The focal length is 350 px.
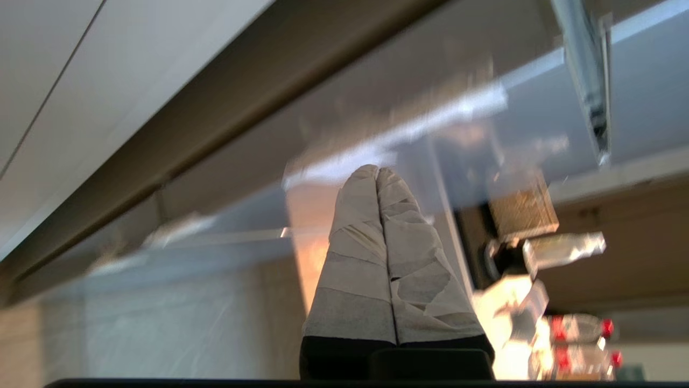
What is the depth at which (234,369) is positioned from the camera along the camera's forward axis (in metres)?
1.231

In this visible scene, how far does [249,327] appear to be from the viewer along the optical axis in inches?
52.30

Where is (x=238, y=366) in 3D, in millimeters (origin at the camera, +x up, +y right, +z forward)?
(-606, -364, 1249)

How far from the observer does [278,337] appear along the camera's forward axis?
140.5cm

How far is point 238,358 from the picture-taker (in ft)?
4.140

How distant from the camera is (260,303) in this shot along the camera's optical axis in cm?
135.2

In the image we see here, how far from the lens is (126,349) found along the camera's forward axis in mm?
1026

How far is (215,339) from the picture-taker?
122.2 centimetres

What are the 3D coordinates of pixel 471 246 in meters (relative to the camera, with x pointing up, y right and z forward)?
(-0.114, 0.294, 0.791)

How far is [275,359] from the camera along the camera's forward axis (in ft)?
4.469

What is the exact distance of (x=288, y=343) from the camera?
1.431m

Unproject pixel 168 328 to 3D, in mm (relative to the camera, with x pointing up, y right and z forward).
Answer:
(-420, -543, 1110)
